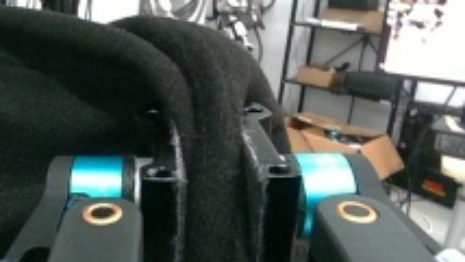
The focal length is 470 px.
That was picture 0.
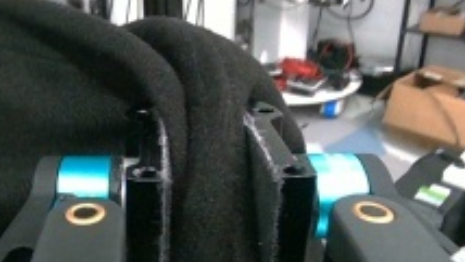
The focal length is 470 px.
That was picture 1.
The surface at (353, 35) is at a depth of 3231 millimeters.
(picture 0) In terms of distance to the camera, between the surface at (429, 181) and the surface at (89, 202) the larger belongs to the surface at (429, 181).
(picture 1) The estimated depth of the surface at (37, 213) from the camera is 75 millimeters.
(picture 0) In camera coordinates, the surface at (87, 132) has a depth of 118 millimeters.
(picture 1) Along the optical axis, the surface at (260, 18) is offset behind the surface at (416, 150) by 454 millimeters.
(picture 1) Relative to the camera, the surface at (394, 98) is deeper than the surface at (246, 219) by 2379 millimeters.
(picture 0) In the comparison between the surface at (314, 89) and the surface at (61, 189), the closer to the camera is the surface at (61, 189).
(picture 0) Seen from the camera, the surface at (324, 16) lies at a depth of 3090 millimeters.
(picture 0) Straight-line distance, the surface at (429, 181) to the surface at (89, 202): 2781 millimeters.
